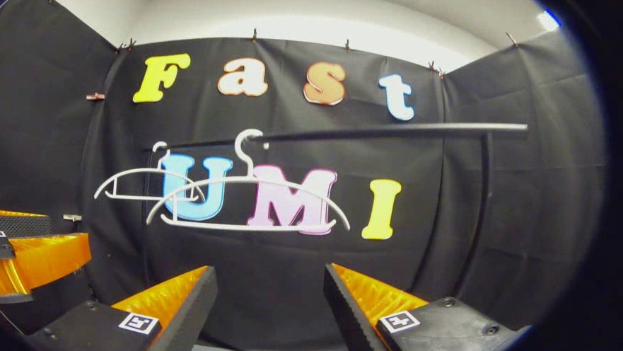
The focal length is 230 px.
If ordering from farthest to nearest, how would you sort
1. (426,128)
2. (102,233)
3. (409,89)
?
1. (409,89)
2. (102,233)
3. (426,128)

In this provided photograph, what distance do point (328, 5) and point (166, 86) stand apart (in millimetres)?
1534

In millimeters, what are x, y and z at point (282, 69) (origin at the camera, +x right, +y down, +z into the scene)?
(-123, -592, 1003)

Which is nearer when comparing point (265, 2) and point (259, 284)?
point (259, 284)

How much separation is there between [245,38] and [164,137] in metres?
0.757

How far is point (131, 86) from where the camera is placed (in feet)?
2.708

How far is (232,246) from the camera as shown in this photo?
2.900ft

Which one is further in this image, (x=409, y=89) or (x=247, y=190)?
(x=409, y=89)

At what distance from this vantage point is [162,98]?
0.879 m

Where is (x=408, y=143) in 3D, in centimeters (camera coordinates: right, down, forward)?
(49.2, -17.4, 105.5)

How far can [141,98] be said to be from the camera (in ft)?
2.775

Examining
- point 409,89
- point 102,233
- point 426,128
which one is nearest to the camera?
point 426,128

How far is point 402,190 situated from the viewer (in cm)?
101.5

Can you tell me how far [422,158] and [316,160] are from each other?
0.560 metres

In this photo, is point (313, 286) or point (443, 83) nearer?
point (313, 286)

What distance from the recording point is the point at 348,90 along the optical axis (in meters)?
1.041

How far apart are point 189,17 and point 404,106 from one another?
1.655 m

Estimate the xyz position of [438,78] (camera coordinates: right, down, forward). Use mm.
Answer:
(859, -673, 1172)

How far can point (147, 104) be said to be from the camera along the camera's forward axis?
2.812 feet

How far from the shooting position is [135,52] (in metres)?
0.830

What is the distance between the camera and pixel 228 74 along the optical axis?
3.119ft

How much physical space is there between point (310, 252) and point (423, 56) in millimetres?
1663

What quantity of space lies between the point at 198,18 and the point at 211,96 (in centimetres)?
97.9
